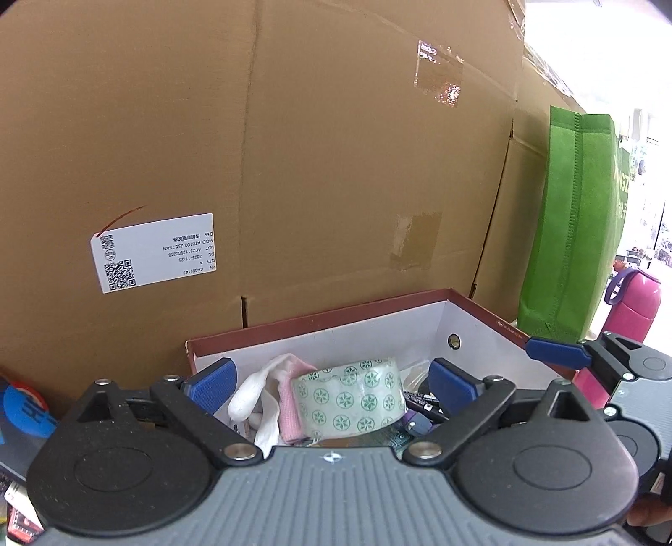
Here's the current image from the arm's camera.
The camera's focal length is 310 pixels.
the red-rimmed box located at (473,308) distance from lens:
0.317 meters.
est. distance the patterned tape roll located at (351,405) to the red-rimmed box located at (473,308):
0.189 meters.
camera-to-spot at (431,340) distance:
0.366 meters.
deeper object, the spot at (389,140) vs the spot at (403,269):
The spot at (403,269).
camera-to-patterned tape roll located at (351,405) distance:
0.206 meters.
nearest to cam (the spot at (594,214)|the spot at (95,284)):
The spot at (95,284).
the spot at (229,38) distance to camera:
0.129 meters.
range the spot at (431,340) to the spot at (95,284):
0.350 meters.
